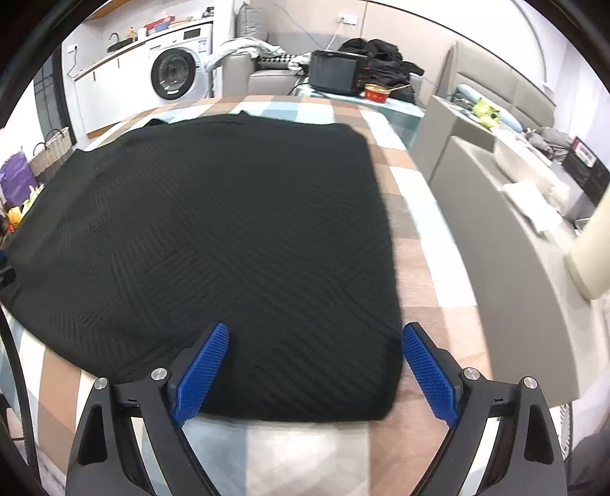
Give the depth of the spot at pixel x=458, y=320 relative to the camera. Approx. 162 millimeters
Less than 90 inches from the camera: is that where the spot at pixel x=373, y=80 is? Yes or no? Yes
